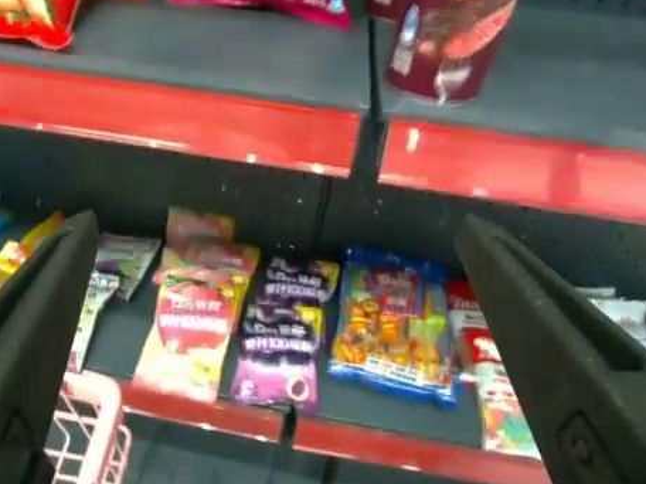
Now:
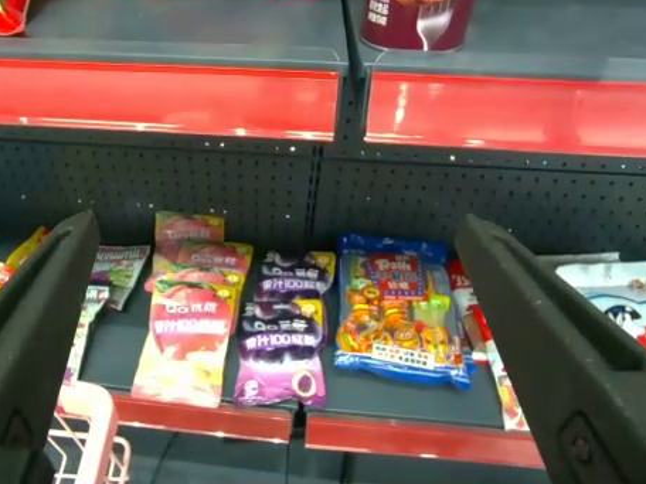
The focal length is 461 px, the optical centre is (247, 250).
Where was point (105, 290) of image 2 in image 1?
[115, 280]
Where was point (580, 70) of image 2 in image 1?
[583, 135]
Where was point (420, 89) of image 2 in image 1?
[434, 139]
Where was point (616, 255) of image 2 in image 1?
[612, 290]
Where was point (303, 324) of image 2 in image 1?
[302, 331]
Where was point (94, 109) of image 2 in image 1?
[129, 126]
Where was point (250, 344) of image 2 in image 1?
[249, 345]
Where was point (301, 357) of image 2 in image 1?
[297, 362]
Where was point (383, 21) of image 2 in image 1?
[405, 71]
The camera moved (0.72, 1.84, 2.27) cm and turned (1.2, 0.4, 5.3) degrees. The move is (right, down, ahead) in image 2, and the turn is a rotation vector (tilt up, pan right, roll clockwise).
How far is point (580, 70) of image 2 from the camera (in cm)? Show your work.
Same point in image 1: (583, 135)
Lens distortion: small
Corrected for the turn = (583, 135) rotated by (-1.2, -0.4, -5.3) degrees = (565, 116)
Disparity in y = 116 - 70 = 46 px
Pixels from centre = 116 - 250 = -134 px
Depth = (focal length * move down - pixels from centre * move ahead) / disparity = (461 * 1.84 - (-134) * 2.27) / 46 = (848.24 - (-304.18)) / 46 = 1152.42 / 46 = 25.1 cm
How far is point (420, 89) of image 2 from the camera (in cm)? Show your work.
Same point in image 1: (434, 139)
Lens distortion: small
Corrected for the turn = (434, 139) rotated by (-1.2, -0.4, -5.3) degrees = (419, 133)
Disparity in y = 133 - 89 = 44 px
Pixels from centre = 133 - 250 = -117 px
Depth = (focal length * move down - pixels from centre * move ahead) / disparity = (461 * 1.84 - (-117) * 2.27) / 44 = (848.24 - (-265.59)) / 44 = 1113.83 / 44 = 25.3 cm
